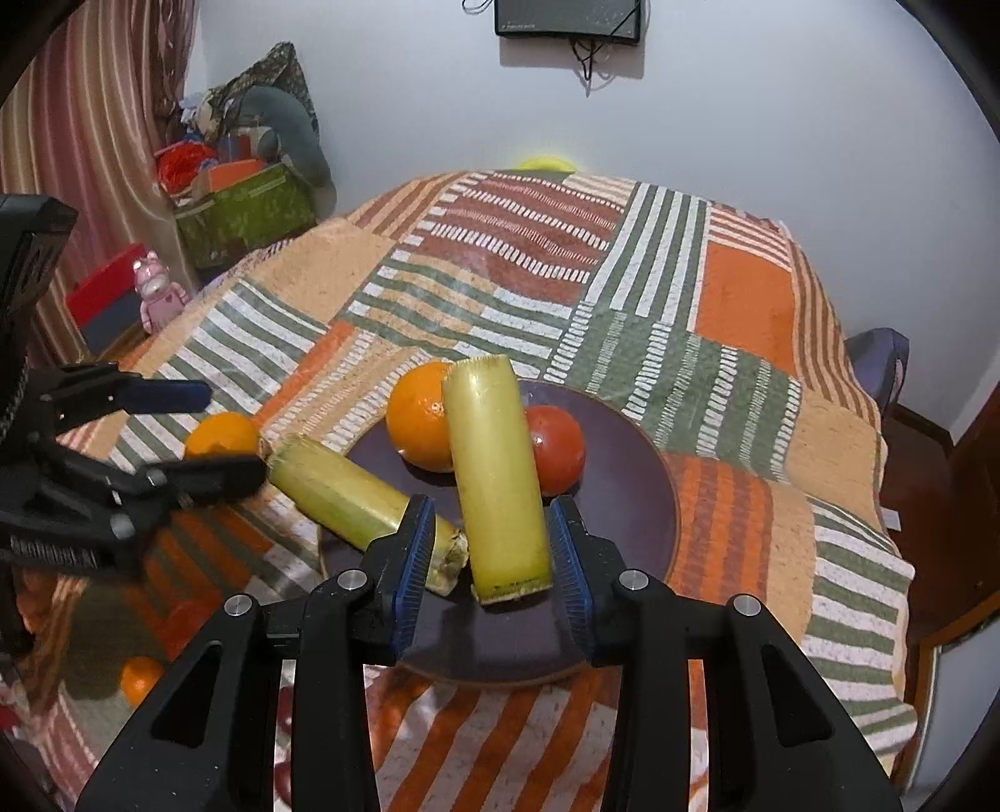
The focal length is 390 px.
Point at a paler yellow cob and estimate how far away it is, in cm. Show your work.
Position in the image: (487, 426)
Opposite edges: (476, 358), (517, 597)
Size in the image = sqrt((517 - 476)^2 + (597 - 358)^2) = 242 px
Actual size: about 10.6 cm
Depth = focal length * actual size / size in the image = 390 * 10.6 / 242 = 17.1 cm
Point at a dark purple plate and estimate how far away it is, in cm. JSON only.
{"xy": [519, 641], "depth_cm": 15.2}
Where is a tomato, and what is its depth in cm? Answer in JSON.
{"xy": [557, 438], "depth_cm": 19.4}
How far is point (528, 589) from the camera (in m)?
0.150
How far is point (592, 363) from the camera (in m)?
0.309
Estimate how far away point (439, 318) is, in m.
0.347
